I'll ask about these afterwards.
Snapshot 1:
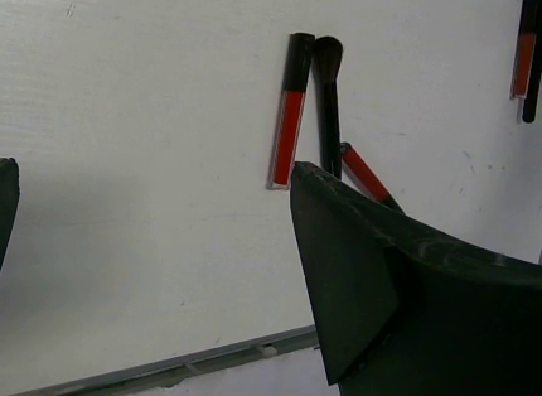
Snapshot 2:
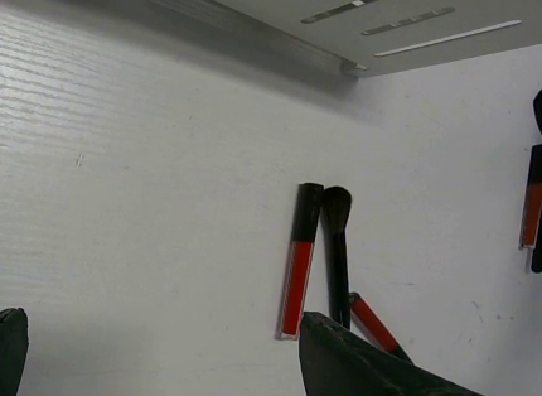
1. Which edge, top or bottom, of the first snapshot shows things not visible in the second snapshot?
Bottom.
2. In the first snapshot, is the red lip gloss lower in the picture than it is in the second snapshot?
No.
